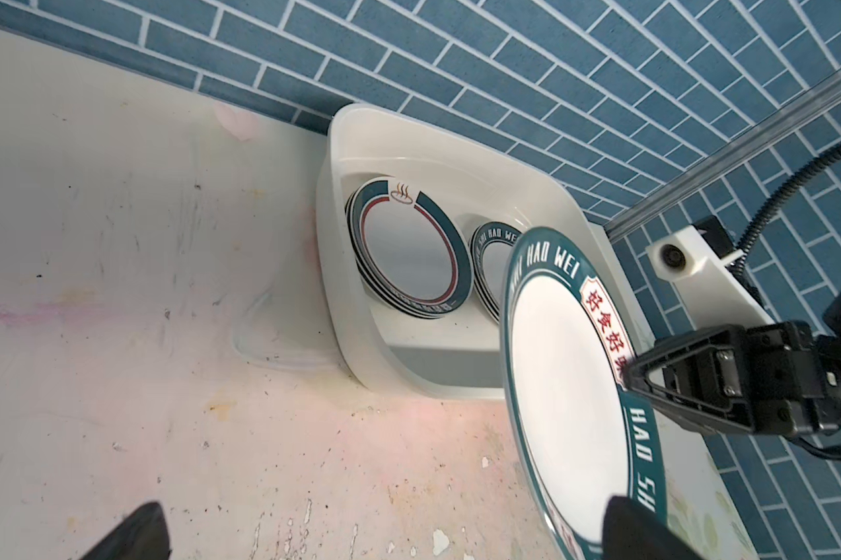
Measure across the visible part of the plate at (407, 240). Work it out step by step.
True size ≈ 17.4 cm
Edge pixels: (364, 184), (454, 309)
Size in pixels = √((454 - 364)² + (309 - 184)²) = 154 px
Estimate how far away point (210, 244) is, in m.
0.42
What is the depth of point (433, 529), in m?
0.41
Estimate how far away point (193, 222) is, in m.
0.43
